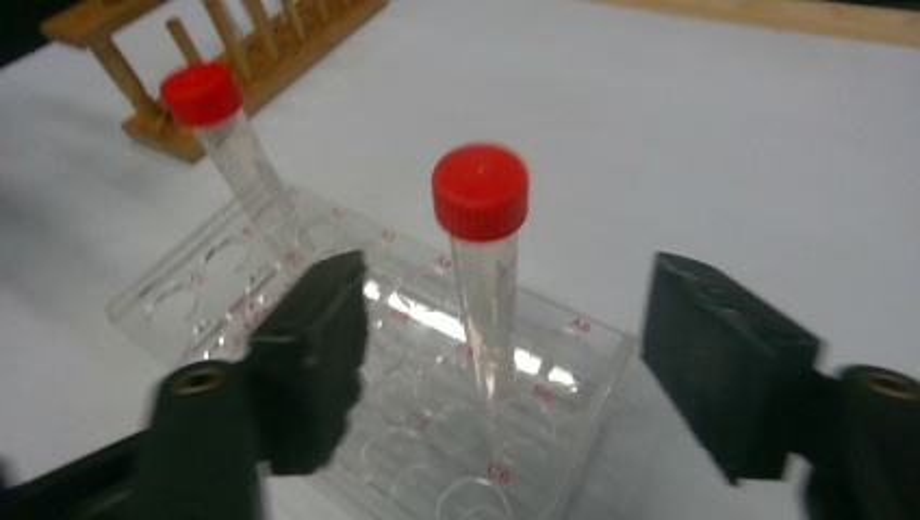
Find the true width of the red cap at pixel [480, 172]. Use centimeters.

about 1.9 centimeters

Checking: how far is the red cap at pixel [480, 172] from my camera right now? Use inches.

about 3.9 inches

